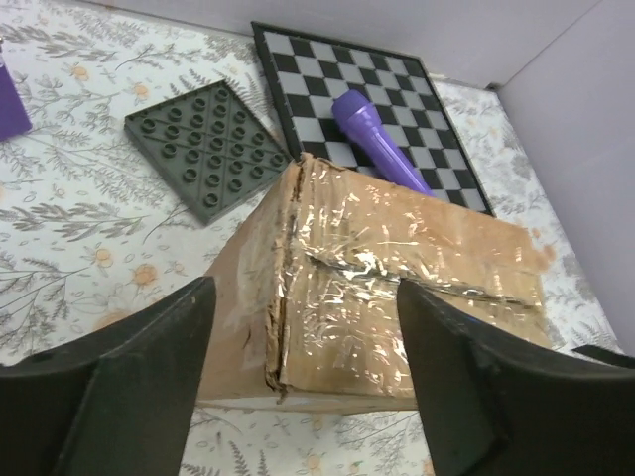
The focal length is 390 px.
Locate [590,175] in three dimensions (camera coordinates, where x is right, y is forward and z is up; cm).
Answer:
(50.6, 69.2, 12.0)

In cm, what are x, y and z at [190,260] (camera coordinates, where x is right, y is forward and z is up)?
(-11.2, 36.5, -1.8)

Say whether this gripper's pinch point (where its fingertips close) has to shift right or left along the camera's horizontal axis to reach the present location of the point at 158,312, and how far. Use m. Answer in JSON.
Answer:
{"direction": "left", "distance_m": 0.040}

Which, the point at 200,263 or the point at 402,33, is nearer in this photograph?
the point at 200,263

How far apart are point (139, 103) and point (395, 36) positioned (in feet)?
1.422

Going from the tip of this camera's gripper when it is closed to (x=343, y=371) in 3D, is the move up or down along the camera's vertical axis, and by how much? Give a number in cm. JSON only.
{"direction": "down", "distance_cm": 3.1}

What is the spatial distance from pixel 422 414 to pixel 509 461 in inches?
1.93

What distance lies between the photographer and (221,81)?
0.438m

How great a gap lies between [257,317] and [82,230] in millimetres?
253

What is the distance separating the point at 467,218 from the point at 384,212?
0.060 metres

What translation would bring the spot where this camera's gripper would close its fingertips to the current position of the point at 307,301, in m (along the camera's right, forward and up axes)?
(0.000, 0.003, -0.006)

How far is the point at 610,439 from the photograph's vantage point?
0.050 metres

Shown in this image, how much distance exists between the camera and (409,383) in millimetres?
162

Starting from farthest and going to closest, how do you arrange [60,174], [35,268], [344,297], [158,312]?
[60,174]
[35,268]
[344,297]
[158,312]

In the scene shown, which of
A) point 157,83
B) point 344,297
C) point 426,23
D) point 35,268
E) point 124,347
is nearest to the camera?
point 124,347

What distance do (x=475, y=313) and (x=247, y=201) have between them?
282mm

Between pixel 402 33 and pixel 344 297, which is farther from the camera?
pixel 402 33

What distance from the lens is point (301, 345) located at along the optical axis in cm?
14.4

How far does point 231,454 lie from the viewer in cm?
31.4

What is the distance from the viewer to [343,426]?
0.365 metres

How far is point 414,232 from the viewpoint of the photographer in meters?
0.197

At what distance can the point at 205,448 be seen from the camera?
0.307 metres

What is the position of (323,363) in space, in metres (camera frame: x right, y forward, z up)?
(0.005, 0.146, -0.046)

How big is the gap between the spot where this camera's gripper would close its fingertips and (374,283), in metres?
0.039

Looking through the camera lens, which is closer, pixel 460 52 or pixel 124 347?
pixel 124 347

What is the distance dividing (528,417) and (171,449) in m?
0.089

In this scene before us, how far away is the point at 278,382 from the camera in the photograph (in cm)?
13.6
